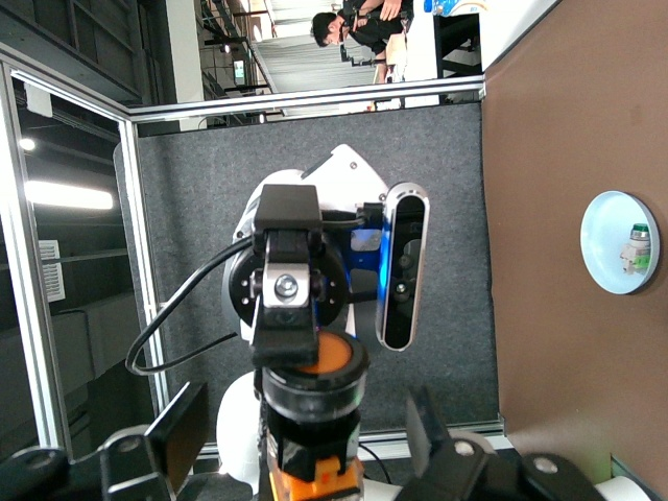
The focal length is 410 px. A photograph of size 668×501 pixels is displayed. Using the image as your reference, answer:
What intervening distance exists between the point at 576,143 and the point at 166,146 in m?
1.263

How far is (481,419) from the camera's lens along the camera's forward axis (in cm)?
143.6

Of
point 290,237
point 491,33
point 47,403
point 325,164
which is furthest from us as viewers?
point 491,33

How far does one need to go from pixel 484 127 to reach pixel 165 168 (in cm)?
111.1

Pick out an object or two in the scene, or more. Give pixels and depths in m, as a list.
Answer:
- switch [334, 354]: 0.149 m

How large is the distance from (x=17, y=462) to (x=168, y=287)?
1474 millimetres

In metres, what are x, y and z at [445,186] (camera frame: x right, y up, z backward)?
(0.373, 0.227, -1.386)

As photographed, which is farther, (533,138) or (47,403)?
(533,138)

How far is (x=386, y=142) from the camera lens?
138.7 cm

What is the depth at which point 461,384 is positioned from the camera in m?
1.432

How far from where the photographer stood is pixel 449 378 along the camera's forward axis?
1435 mm

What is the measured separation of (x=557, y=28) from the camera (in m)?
0.863

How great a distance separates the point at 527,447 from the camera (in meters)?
1.196

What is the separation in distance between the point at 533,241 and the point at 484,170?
391 millimetres

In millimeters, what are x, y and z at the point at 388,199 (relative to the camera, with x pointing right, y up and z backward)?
(30, 30, -232)

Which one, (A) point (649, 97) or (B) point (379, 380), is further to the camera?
(B) point (379, 380)

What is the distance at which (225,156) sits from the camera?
142.2 centimetres

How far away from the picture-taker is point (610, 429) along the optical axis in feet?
2.641
